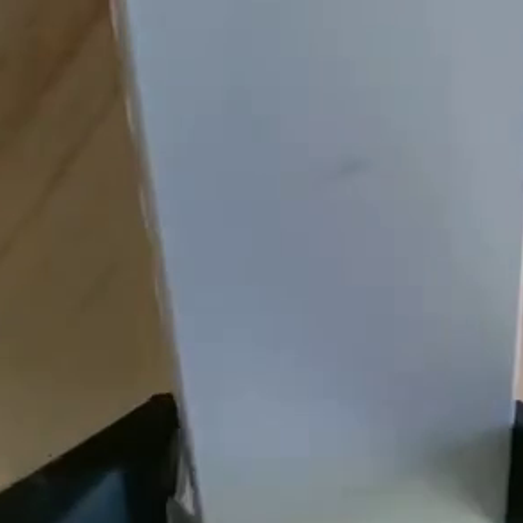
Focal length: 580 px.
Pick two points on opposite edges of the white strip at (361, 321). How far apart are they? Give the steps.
True size ≈ 4.7 cm
Endpoints: (170, 321), (516, 321)
Size in pixels = 516 − 170 = 346 px
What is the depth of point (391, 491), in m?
0.09
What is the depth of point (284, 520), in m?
0.08
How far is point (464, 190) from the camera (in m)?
0.07
